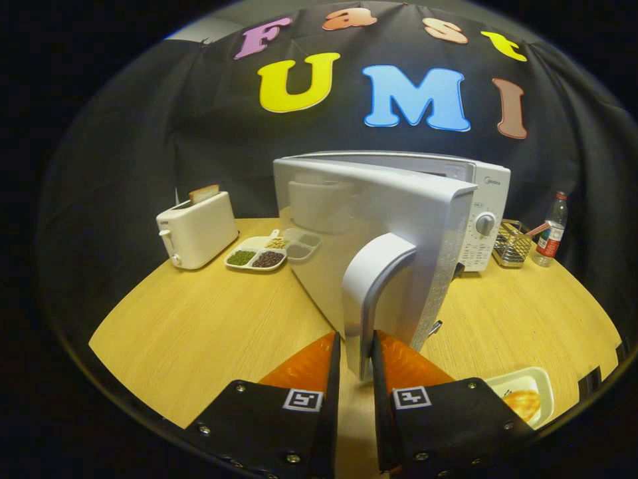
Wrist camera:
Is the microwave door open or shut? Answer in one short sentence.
The microwave door is open.
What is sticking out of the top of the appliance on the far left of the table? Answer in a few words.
a slice of bread
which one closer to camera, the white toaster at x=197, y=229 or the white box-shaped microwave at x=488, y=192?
the white box-shaped microwave
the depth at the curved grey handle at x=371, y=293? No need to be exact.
approximately 10 centimetres
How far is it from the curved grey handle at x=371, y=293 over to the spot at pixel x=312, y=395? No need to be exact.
approximately 6 centimetres
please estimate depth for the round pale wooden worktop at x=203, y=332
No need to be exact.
approximately 30 centimetres
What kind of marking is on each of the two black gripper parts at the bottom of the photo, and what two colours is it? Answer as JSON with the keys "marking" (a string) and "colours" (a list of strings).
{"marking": "square fiducial tag", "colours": ["black", "white"]}
